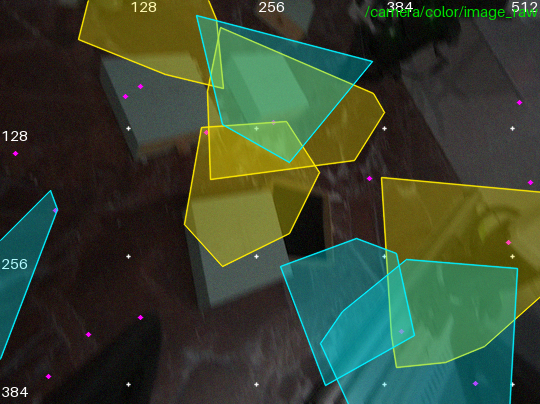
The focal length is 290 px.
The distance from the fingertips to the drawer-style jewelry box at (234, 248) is 8.2 in.
